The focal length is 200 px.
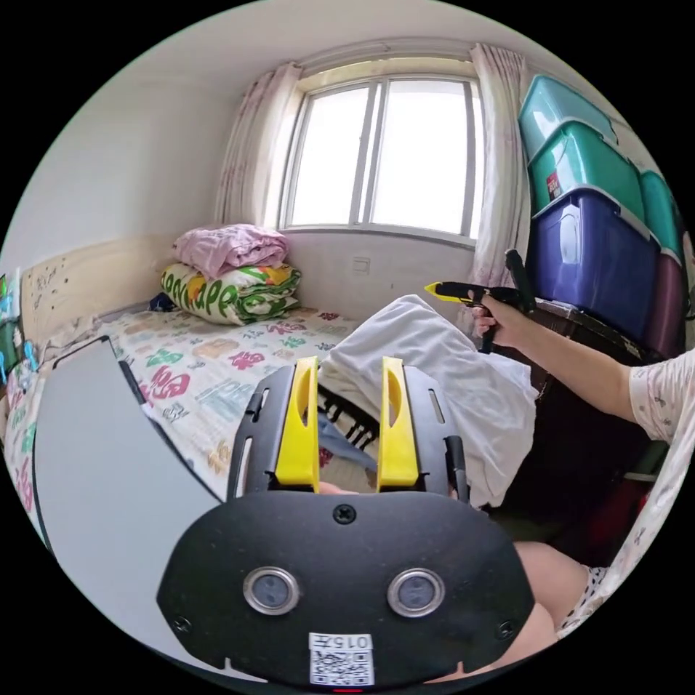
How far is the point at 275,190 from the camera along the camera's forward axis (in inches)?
74.94

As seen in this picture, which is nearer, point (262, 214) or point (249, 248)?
point (249, 248)

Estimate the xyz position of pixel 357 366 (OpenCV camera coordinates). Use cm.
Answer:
(2.4, 4.4, 48.6)

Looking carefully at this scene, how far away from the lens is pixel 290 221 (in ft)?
7.398

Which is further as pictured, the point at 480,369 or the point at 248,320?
the point at 248,320

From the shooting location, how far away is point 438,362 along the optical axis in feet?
1.642

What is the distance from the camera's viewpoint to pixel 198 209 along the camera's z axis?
2.013 metres

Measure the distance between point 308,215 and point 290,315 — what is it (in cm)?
130.1

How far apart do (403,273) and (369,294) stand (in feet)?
1.118

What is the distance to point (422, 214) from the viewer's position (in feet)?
5.275

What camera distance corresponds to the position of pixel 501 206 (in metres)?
0.886

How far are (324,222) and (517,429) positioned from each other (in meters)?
2.437

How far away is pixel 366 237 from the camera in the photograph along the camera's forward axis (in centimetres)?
158.3

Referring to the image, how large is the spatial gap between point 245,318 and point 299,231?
3.260 feet

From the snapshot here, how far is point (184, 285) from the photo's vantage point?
4.904ft

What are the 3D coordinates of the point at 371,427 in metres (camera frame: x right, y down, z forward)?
(0.055, 0.185, 0.455)

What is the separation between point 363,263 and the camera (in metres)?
1.671

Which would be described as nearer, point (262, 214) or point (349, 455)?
point (349, 455)

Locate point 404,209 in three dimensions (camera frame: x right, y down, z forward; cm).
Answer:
(53.4, -130.9, 166.0)

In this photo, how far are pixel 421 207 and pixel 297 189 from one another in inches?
60.48

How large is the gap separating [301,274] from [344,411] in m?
1.770

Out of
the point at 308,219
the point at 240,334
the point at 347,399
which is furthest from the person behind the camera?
the point at 308,219

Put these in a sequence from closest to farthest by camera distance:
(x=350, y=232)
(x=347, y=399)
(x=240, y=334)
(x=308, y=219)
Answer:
(x=347, y=399), (x=240, y=334), (x=350, y=232), (x=308, y=219)
